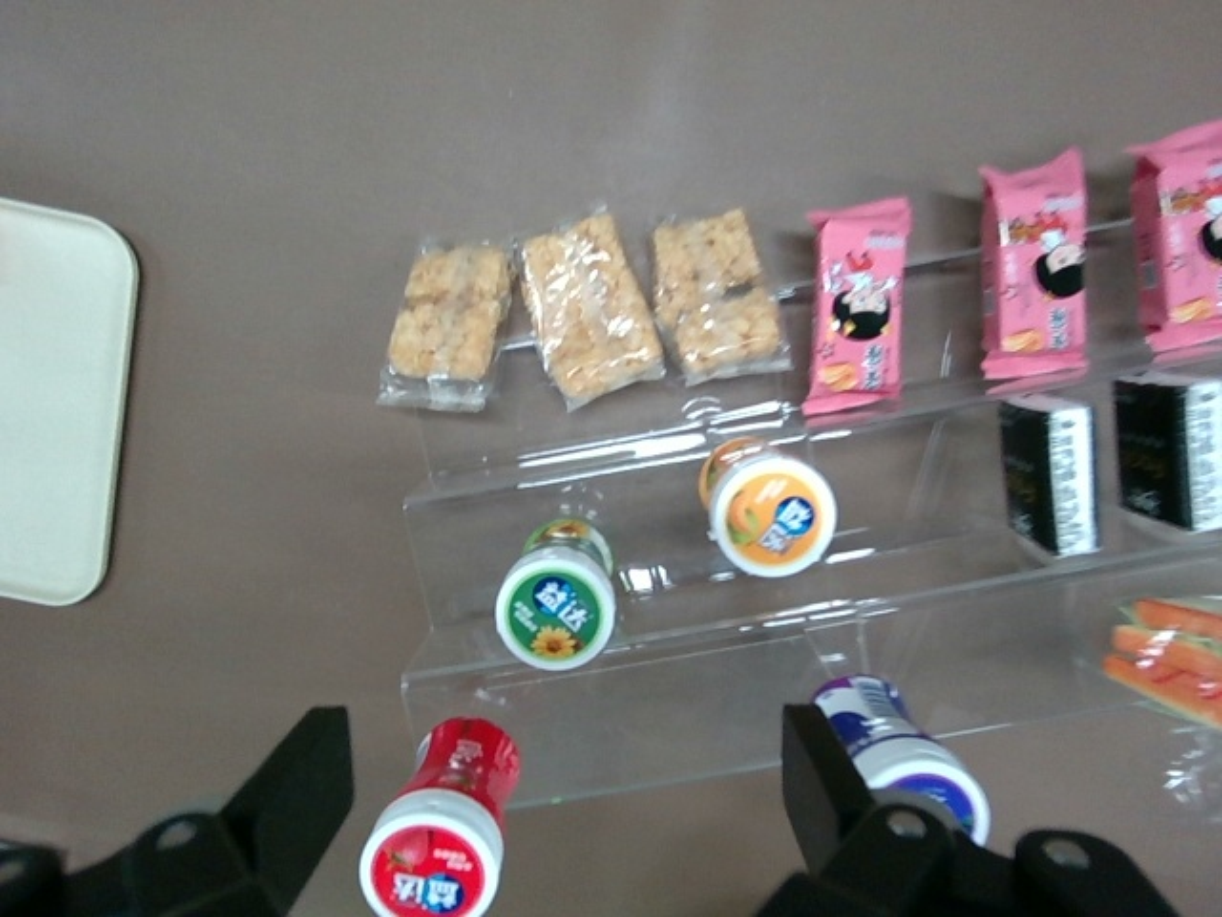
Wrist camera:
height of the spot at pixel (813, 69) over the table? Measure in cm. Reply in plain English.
Its height is 0.0 cm.
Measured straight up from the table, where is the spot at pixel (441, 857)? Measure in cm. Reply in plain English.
It's 23.2 cm up.
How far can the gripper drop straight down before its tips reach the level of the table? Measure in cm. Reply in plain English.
I'd estimate 34.7 cm.
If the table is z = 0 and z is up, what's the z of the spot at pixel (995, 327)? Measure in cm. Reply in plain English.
It's 5.5 cm up.
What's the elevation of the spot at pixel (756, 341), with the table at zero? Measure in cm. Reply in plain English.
It's 5.8 cm up.
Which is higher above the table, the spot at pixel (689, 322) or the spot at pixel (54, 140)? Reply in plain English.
It's the spot at pixel (689, 322).
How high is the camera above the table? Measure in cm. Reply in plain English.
The camera is at 49.2 cm.
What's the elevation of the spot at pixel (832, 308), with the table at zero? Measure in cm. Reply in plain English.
It's 6.7 cm up.
